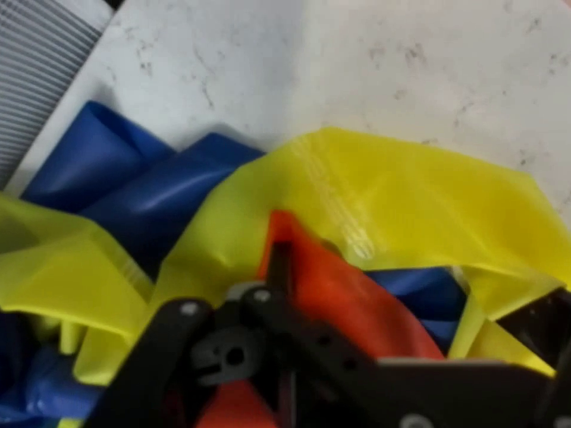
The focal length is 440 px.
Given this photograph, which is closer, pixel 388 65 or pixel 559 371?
pixel 559 371

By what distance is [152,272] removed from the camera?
6.60 inches

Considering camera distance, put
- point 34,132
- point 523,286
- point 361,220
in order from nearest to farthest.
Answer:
point 523,286, point 361,220, point 34,132

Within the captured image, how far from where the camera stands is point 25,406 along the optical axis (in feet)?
0.527

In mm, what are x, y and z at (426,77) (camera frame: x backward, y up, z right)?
(-150, 47, 49)

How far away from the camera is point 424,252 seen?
14.1 cm

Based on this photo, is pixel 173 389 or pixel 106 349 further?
pixel 106 349

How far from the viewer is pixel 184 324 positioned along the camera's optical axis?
0.106 meters

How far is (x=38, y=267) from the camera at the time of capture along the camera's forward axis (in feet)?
0.487

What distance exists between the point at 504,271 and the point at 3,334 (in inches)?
7.04

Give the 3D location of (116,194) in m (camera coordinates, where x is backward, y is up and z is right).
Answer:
(-0.164, 0.007, -0.062)

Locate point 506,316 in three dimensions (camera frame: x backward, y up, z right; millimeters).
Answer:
(-135, -32, 70)

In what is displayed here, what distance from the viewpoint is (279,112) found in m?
0.161

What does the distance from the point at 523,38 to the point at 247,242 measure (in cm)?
11.6

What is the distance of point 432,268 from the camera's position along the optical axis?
15.0cm

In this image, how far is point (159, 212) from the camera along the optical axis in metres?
0.162

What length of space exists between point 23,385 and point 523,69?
0.681 ft

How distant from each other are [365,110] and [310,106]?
0.020 m

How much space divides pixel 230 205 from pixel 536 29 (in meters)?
0.118

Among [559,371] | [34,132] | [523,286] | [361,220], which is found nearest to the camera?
[559,371]

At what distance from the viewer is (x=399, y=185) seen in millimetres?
146

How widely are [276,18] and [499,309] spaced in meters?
0.125
